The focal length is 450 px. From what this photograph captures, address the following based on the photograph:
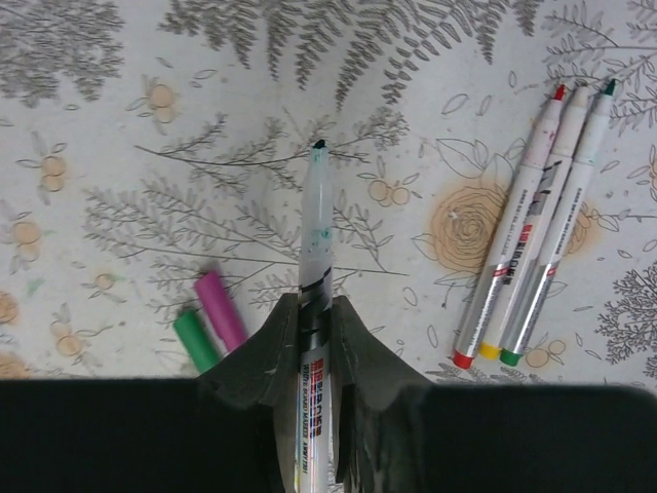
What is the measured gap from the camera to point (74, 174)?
0.201m

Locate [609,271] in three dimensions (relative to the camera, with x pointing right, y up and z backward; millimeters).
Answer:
(135, -12, -215)

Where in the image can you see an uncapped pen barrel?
(315, 227)

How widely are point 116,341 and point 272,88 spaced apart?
0.147 m

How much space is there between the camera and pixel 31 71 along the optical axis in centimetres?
19.0

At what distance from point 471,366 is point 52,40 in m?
0.246

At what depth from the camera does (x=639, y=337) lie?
0.736 ft

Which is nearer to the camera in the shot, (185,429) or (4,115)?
(185,429)

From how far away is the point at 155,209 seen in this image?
206mm

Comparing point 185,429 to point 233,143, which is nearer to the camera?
point 185,429

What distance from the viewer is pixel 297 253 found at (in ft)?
0.695

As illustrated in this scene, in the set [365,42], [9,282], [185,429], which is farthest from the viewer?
[9,282]

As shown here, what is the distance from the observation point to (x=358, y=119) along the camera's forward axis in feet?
0.644

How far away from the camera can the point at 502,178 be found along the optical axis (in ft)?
0.669

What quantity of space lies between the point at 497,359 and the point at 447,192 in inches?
3.58

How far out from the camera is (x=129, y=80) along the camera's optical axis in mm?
191

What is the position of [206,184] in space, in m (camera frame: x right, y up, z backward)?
(-0.056, 0.028, -0.203)

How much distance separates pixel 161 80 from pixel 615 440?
0.204 meters
